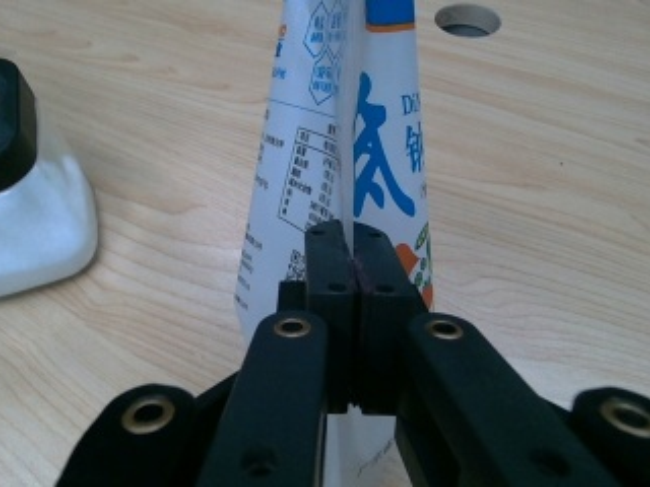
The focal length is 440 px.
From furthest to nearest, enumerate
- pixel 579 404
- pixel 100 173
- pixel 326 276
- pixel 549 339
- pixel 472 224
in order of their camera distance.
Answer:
pixel 100 173, pixel 472 224, pixel 549 339, pixel 326 276, pixel 579 404

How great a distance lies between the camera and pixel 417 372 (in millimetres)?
70

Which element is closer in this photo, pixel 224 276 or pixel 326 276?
pixel 326 276

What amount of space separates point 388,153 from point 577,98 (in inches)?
9.10

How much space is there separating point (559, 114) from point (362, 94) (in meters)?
0.219

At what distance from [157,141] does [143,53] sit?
0.103m

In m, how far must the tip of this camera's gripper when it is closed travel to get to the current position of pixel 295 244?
0.025

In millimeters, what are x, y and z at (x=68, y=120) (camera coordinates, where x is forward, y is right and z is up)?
(287, -172, 82)

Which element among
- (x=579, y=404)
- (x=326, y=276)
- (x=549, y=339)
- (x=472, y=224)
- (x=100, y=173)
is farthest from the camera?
(x=100, y=173)

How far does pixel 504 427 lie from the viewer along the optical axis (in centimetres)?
5.4

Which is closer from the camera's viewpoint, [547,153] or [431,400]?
[431,400]

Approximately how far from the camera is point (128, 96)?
30.0cm

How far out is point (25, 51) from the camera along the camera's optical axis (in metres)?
0.335

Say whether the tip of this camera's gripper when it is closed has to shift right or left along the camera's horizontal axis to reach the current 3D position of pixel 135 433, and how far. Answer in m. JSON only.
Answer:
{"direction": "left", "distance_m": 0.028}

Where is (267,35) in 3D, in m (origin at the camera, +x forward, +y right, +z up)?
(0.338, -0.045, 0.160)

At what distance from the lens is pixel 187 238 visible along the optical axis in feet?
0.754

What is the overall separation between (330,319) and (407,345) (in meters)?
0.015

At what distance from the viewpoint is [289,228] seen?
133 millimetres

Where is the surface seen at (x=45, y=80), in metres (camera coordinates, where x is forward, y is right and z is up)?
(0.314, -0.206, 0.121)

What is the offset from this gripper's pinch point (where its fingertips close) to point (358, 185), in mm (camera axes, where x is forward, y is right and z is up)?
(9, 5, 24)

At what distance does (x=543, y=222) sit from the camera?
0.761 ft

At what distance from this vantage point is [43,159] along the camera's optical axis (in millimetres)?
211

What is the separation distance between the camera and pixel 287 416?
0.180ft

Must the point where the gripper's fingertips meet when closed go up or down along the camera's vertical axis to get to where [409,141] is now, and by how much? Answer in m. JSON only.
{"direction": "up", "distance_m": 0.036}

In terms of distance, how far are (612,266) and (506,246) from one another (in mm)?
49

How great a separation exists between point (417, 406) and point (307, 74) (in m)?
0.090

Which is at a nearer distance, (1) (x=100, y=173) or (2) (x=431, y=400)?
(2) (x=431, y=400)
